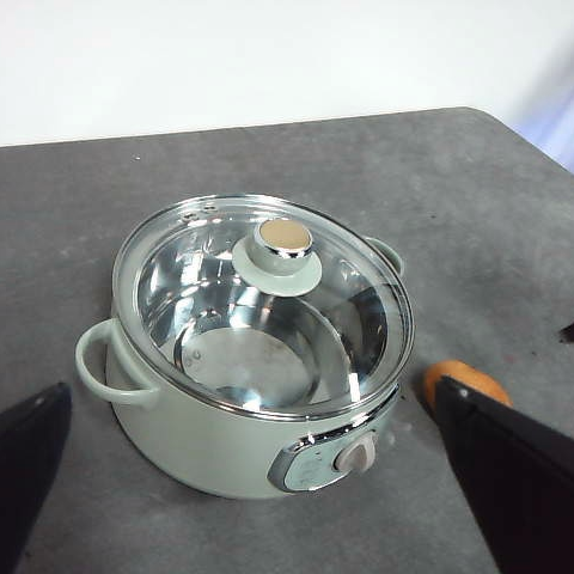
Q: What is the Euclidean distance from the gripper fingertips to the lid at (264, 310)?
A: 416 mm.
Q: Compute the distance from the fingertips to the pot at (257, 335).
A: 414 mm.
